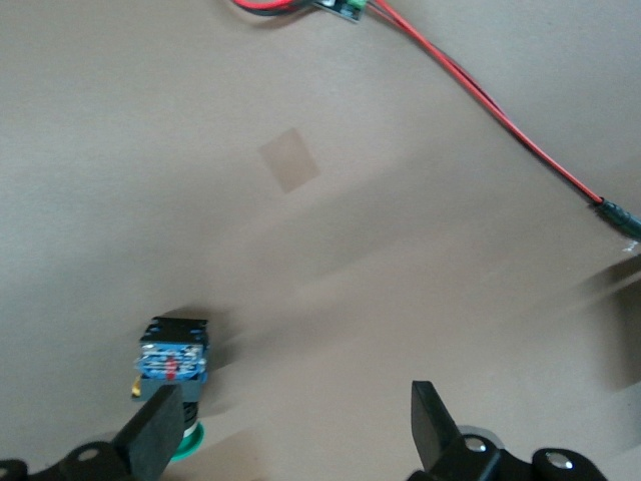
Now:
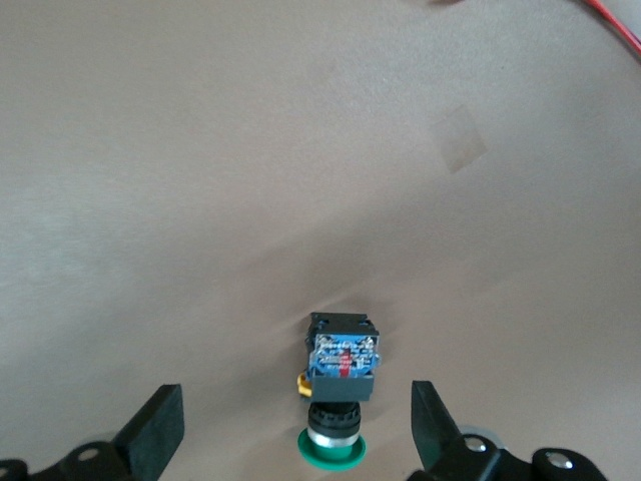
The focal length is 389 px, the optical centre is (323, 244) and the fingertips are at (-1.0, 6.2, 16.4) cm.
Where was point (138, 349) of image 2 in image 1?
out of view
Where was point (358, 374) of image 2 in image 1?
[183, 378]
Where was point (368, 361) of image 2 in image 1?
[191, 367]
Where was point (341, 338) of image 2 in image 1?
[165, 346]
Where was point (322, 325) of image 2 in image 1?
[153, 332]
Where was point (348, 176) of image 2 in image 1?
[177, 197]
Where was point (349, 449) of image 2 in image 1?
[187, 440]
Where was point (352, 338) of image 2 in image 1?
[175, 346]
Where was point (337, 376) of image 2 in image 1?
[163, 379]
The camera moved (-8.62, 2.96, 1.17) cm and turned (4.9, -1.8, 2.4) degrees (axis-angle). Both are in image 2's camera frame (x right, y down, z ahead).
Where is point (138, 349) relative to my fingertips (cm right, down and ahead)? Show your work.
Match in image 1: out of view, so can't triangulate
Depth by eye ≈ 21.0 cm
Right of the camera = (x − centre x) × depth ÷ focal length = (138 − 323) × 21.0 ÷ 389 = -10.0 cm
Down from the camera = (y − centre y) × depth ÷ focal length = (349 − 244) × 21.0 ÷ 389 = 5.7 cm
From the fingertips = (right, down, depth) − fingertips = (-10.0, 5.7, 21.0) − (-1.0, 6.2, 16.4) = (-9.0, -0.5, 4.6) cm
Is that point where the fingertips would close? no
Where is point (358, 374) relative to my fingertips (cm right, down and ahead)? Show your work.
Match in image 1: (183, 378)
Lens distortion: small
Corrected for the turn = (183, 378) rotated by (-4.9, 1.8, -2.4) degrees = (199, 420)
Parallax in x = 199 − 358 = -159 px
Pixels from centre = 199 − 323 = -124 px
Depth = (focal length × move right − pixels from centre × move ahead) ÷ parallax = (389 × (-8.62) − (-124) × 1.17) ÷ (-159) = (-3353.18 − (-145.08)) ÷ (-159) = -3208.1 ÷ (-159) = 20.2 cm
Right of the camera = (x − centre x) × depth ÷ focal length = (358 − 323) × 20.2 ÷ 389 = 1.8 cm
Down from the camera = (y − centre y) × depth ÷ focal length = (374 − 244) × 20.2 ÷ 389 = 6.8 cm
From the fingertips = (right, down, depth) − fingertips = (1.8, 6.8, 20.2) − (-1.0, 6.2, 16.4) = (2.8, 0.6, 3.8) cm
Is that point where the fingertips would close? no
